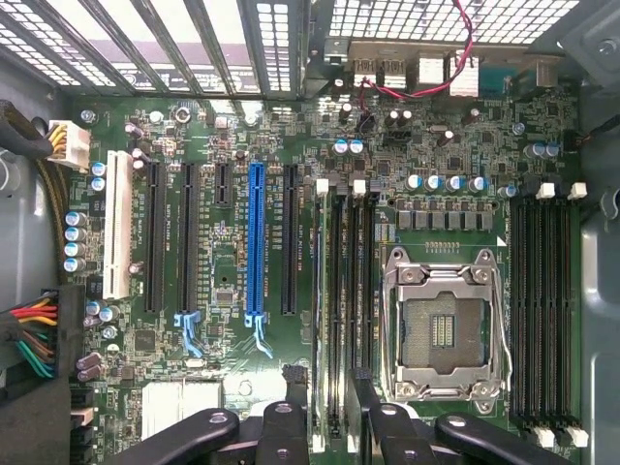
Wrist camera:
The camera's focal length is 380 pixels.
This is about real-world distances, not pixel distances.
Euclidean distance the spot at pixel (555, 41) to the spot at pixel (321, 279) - 18.4 cm
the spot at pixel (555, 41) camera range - 20.2 cm
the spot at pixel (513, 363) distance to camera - 23.5 cm
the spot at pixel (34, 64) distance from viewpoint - 19.6 cm
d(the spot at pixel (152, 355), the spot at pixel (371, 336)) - 13.4 cm
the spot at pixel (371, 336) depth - 23.4 cm
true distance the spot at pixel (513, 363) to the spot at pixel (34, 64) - 32.1 cm
